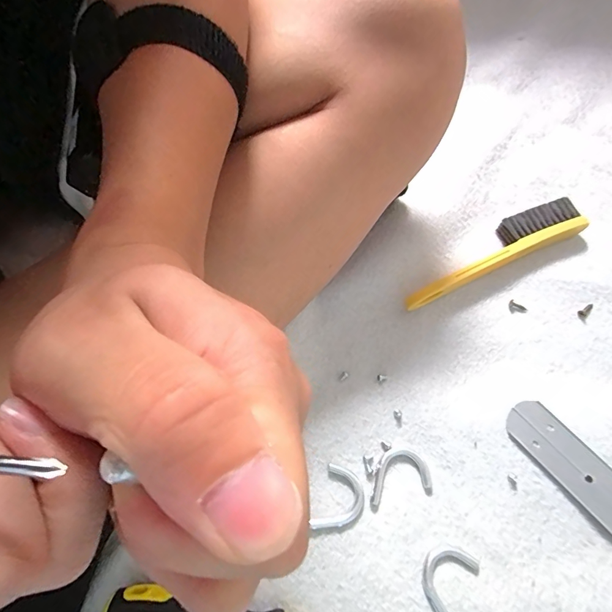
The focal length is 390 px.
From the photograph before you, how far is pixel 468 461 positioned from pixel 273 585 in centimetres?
15.5

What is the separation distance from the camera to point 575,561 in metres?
0.26

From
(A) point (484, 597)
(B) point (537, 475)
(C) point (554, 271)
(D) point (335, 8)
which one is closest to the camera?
(D) point (335, 8)

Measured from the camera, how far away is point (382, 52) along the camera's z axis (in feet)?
0.70

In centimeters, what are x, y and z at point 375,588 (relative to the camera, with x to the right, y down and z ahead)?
(4.4, 18.0, 25.1)

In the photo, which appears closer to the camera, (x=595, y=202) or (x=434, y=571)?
(x=434, y=571)

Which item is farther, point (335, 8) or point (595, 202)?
point (595, 202)

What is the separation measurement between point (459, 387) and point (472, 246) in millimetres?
124

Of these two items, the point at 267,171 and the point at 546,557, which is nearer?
the point at 267,171

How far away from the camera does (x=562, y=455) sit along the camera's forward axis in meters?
0.28

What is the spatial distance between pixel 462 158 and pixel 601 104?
0.528 feet

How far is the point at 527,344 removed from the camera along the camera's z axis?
0.31 metres

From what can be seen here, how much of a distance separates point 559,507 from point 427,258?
0.20 meters

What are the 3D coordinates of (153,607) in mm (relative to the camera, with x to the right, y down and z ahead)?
(-88, 174, 228)

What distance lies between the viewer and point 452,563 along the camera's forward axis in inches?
10.13

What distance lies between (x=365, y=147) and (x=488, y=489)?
24.3cm

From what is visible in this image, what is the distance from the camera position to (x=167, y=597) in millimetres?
231

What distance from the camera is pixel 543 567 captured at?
25.7 cm

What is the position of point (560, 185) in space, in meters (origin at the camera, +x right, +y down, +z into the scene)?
(0.230, -0.109, 0.357)

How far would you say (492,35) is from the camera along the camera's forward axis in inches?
16.33

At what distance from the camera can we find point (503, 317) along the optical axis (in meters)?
0.32

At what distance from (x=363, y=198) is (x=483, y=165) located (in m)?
0.18

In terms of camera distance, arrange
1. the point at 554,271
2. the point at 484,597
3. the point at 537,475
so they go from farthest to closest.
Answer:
the point at 554,271 > the point at 537,475 > the point at 484,597
